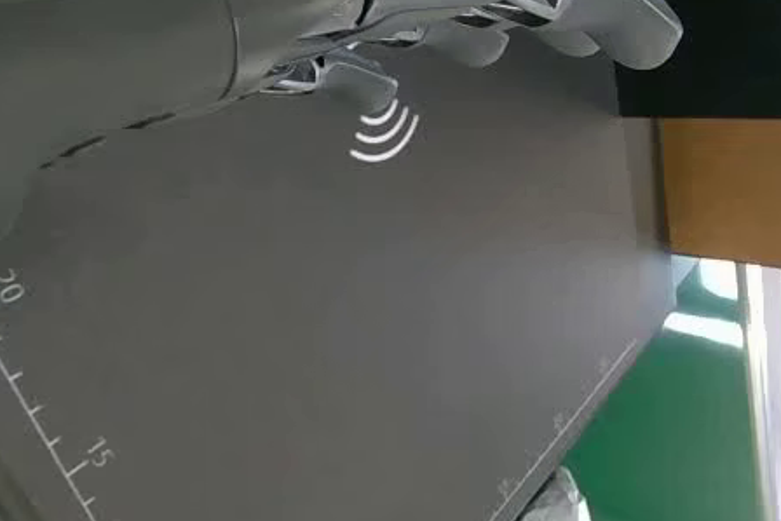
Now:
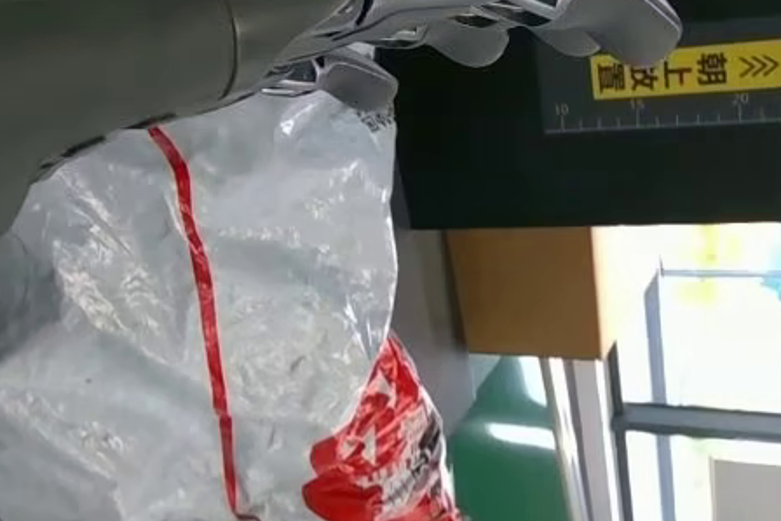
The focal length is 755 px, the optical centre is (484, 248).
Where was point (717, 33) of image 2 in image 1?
out of view
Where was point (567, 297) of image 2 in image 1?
out of view
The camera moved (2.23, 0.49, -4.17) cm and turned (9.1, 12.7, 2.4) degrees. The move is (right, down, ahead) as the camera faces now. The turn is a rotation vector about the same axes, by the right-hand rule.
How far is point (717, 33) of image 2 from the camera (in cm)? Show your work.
In image 1: out of view, so can't triangulate
Depth by eye ≈ 33.0 cm
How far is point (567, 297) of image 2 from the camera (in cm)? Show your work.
In image 1: out of view, so can't triangulate
Depth by eye ≈ 50.5 cm
